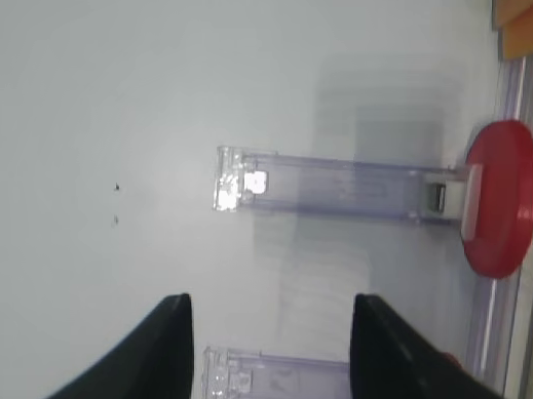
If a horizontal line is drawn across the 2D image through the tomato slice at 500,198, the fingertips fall below it.
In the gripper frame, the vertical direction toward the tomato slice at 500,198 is down.
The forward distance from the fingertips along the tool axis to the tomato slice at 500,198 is 12.8 centimeters.
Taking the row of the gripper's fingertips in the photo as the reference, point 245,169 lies above it.
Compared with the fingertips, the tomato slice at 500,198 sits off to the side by 11.4 centimeters to the right.
